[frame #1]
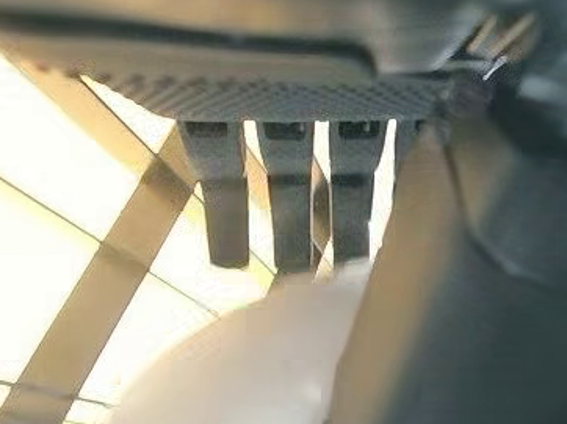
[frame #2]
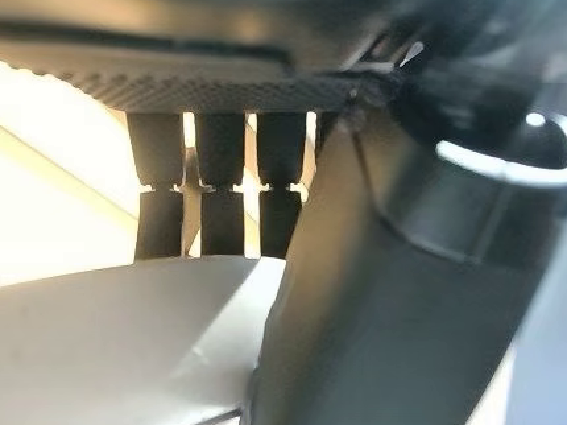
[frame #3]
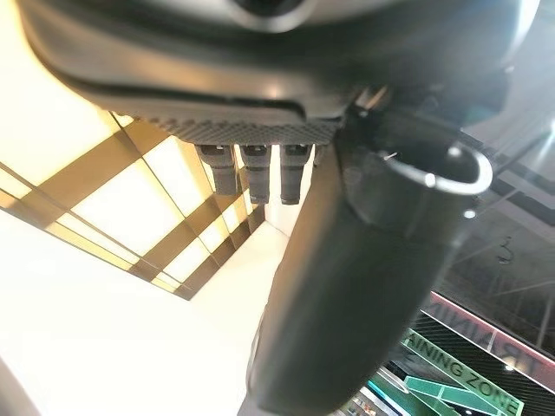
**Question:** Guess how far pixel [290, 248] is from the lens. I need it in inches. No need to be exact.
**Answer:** Its depth is about 3 inches.

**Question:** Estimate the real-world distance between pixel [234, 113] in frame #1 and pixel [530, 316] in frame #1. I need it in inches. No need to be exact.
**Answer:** They're about 2 inches apart.

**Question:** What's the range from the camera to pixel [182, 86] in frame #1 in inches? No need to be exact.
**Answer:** Pixel [182, 86] in frame #1 sits about 3 inches away.

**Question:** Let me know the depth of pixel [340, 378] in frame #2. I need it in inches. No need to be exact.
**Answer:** The camera is 2 inches from pixel [340, 378] in frame #2.

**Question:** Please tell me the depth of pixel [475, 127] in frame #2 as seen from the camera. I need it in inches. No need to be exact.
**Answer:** Roughly 2 inches.

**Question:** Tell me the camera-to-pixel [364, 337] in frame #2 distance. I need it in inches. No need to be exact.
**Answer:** The depth is 2 inches.

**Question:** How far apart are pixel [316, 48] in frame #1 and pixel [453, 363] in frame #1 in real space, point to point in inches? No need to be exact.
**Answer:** Around 2 inches, point to point.

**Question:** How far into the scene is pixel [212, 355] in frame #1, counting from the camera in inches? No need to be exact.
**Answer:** Its depth is about 4 inches.

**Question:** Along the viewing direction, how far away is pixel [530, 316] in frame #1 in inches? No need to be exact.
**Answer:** It's about 2 inches away.

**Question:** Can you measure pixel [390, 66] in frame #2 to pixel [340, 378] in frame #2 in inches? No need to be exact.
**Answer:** Best guess: 2 inches.

